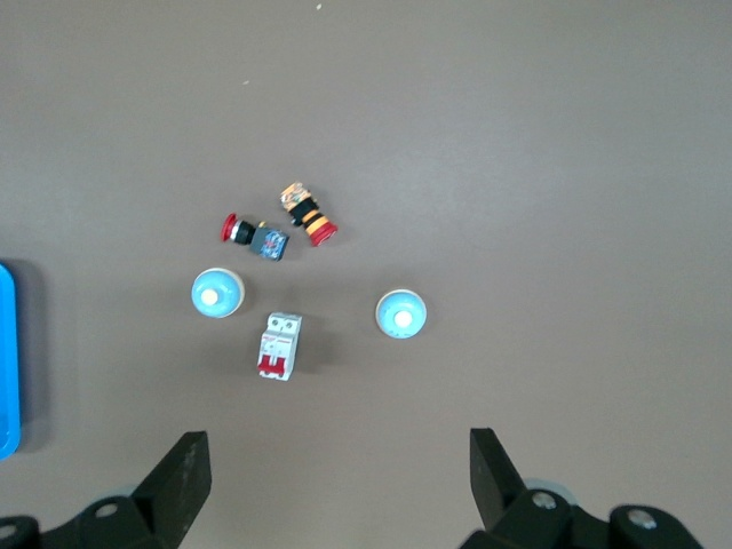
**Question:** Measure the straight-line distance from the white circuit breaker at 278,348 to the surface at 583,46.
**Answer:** That's roughly 52.6 cm.

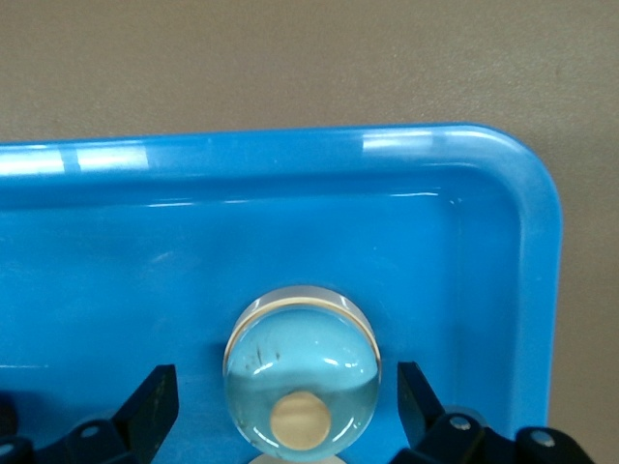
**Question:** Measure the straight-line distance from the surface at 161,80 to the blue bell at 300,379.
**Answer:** That's roughly 12.3 cm.

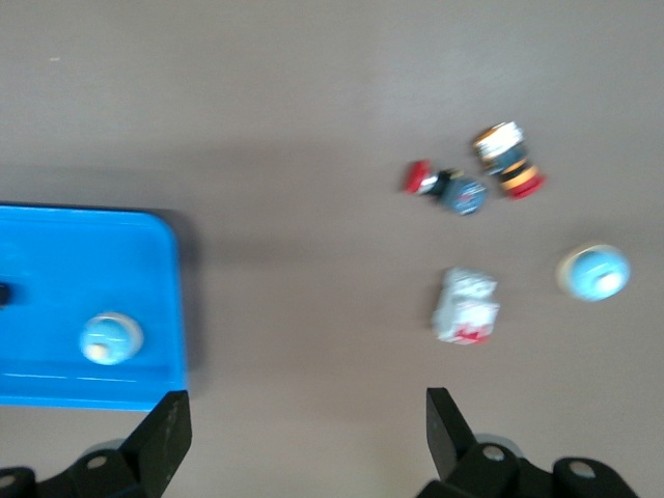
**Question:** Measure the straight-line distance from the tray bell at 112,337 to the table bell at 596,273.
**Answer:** That's roughly 56.5 cm.

